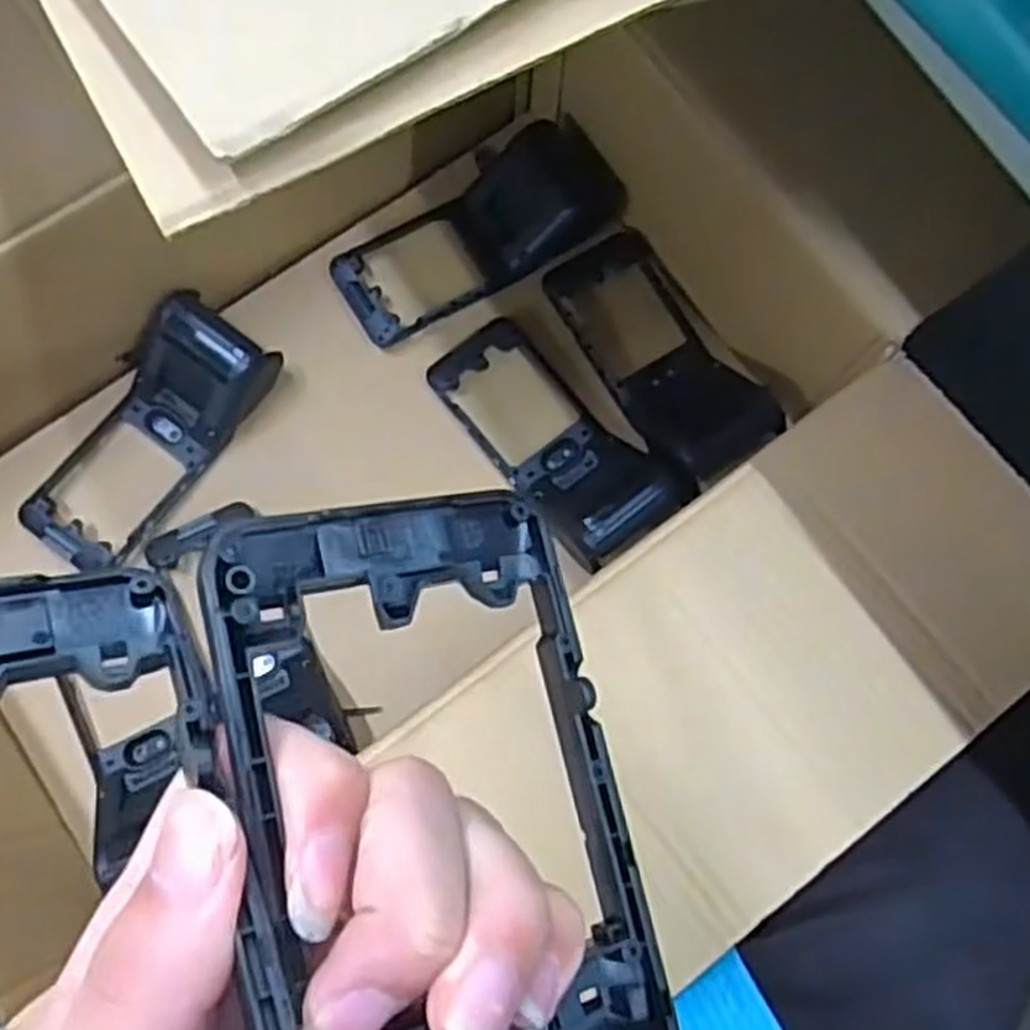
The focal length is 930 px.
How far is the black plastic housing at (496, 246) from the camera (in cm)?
61.9
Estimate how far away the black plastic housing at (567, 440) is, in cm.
57.9
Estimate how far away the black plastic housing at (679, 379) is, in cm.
59.9
